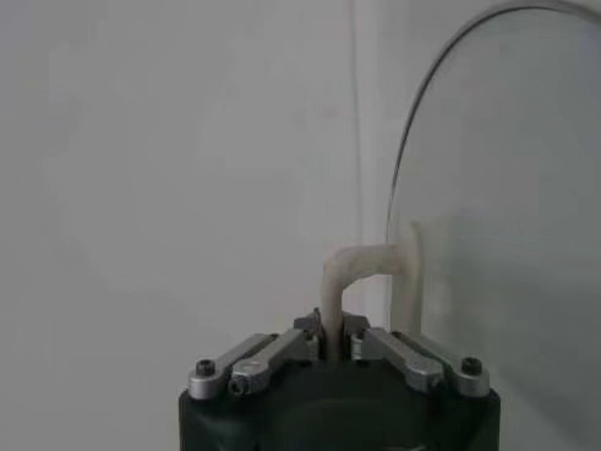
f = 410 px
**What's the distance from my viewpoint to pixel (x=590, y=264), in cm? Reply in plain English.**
That's 15 cm.

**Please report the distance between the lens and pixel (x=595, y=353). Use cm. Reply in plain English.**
Maybe 15 cm.

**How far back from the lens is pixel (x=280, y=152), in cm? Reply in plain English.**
Around 46 cm.

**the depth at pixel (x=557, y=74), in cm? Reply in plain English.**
Somewhere near 16 cm.

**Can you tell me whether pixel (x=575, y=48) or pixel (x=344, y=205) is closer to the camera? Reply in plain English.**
That's pixel (x=575, y=48).

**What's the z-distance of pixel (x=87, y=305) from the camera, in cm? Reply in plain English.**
I'd say 43 cm.

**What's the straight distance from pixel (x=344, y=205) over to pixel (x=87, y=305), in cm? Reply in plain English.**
30 cm or so.

